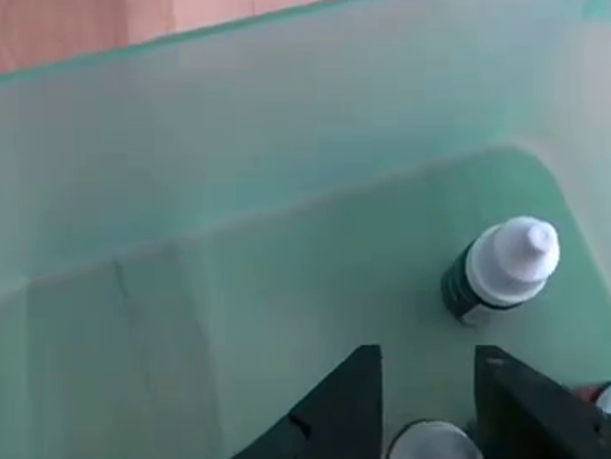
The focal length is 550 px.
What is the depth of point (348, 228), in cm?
15.3
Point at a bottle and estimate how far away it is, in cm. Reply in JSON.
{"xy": [494, 277], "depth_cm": 12.1}
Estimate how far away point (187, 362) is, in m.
0.138
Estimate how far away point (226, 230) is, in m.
0.149
